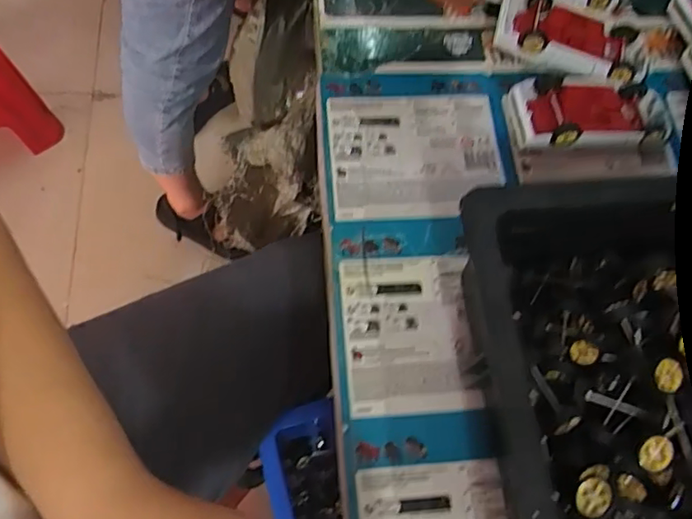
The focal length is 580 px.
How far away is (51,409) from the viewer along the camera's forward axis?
27.6cm

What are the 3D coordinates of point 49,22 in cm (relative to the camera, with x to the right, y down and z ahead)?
(-74.0, -59.0, 143.5)

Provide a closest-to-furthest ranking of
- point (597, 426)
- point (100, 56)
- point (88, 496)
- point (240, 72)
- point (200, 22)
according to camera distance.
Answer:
point (88, 496), point (597, 426), point (200, 22), point (240, 72), point (100, 56)

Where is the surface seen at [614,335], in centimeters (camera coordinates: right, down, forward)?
(16.5, 4.7, 35.4)

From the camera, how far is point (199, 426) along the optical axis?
0.47m

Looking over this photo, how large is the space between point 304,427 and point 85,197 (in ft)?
2.71

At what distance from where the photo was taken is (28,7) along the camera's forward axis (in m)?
1.43

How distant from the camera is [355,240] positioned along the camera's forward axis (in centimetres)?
41.7

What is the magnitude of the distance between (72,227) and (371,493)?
1060 mm

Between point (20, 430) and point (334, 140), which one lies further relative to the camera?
point (334, 140)

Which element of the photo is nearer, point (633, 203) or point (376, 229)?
point (633, 203)

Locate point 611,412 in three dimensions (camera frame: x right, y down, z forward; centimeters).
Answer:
(15.2, 8.7, 32.9)

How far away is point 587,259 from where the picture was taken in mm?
399

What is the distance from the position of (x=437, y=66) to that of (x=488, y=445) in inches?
11.99

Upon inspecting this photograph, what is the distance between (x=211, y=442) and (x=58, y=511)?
0.21 meters

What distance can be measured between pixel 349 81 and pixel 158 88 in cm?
44.0

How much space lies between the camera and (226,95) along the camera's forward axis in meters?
1.28

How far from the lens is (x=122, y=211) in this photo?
3.896 feet

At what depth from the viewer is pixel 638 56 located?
1.576 ft

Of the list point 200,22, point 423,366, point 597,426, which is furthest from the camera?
point 200,22

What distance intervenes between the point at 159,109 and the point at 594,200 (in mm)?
675

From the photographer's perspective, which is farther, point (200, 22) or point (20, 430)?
point (200, 22)

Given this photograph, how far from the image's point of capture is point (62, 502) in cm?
26.1
